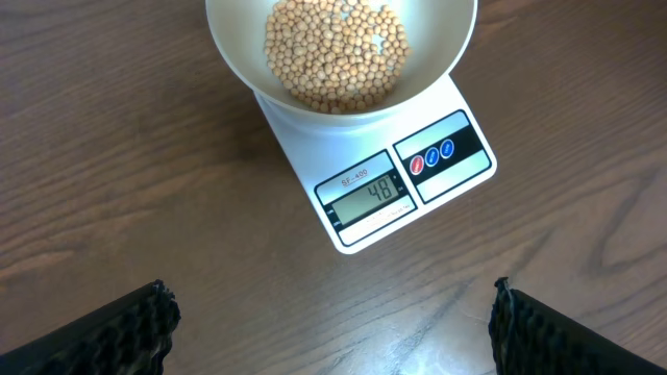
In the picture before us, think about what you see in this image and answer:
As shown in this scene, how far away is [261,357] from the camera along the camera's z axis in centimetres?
26.9

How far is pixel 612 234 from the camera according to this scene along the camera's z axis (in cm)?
28.3

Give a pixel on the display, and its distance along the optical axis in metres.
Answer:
(371,195), 0.272 metres

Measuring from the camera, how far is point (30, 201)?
11.37 inches

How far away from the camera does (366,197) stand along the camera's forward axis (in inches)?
10.68

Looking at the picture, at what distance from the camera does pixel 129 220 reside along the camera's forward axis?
28.6 centimetres

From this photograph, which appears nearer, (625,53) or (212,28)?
(212,28)

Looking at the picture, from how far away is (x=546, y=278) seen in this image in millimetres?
277

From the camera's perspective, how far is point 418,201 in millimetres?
273

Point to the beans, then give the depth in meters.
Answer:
[334,52], 0.259 meters

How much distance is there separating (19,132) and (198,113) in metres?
0.161

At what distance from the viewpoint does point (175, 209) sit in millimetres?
288

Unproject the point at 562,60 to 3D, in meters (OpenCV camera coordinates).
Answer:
(0.207, -0.117, 0.308)

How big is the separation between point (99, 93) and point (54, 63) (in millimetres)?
54

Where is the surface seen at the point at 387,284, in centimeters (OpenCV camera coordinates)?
(4.1, 7.9, 27.7)

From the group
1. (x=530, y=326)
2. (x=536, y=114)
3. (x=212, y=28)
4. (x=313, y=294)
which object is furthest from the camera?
(x=536, y=114)

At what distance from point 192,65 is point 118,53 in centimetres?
7.1

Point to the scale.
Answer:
[312, 141]

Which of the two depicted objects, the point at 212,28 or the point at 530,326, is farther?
the point at 212,28

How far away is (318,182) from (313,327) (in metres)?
0.117
